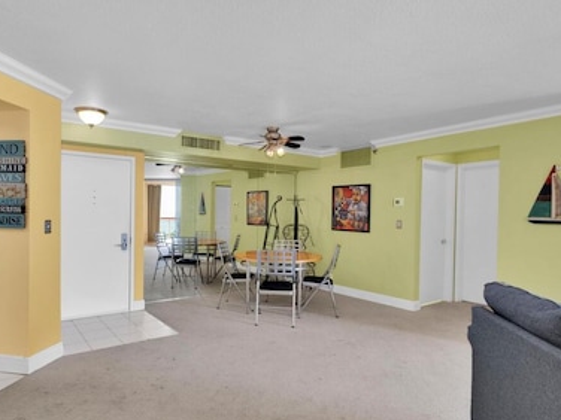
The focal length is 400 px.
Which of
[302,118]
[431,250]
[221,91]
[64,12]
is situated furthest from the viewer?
[431,250]

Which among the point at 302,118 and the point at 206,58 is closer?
the point at 206,58

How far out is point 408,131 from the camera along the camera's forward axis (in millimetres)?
5267

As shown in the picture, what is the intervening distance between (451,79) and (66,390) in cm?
370

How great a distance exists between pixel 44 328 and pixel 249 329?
2.07 meters

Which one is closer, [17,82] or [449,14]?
[449,14]

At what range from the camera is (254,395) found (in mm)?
2787

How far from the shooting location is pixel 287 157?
21.4ft

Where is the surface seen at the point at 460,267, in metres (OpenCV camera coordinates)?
(2.60, 0.85, 6.13)

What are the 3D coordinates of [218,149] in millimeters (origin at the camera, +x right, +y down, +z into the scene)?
(-864, -815, 5351)

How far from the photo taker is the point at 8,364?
9.48 feet

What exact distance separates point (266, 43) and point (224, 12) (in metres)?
0.46

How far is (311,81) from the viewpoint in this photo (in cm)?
322

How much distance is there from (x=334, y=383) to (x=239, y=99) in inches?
101

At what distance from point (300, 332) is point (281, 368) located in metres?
1.01

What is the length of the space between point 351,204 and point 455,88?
3.10 meters

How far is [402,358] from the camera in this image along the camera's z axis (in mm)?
3705

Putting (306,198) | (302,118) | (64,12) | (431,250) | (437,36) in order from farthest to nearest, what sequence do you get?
1. (306,198)
2. (431,250)
3. (302,118)
4. (437,36)
5. (64,12)

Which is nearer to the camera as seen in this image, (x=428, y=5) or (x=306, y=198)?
(x=428, y=5)

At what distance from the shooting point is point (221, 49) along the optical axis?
257cm

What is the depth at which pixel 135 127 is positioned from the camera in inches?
178

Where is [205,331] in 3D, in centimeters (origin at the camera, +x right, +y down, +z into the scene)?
(-83, 132, 421)

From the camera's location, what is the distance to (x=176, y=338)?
392cm
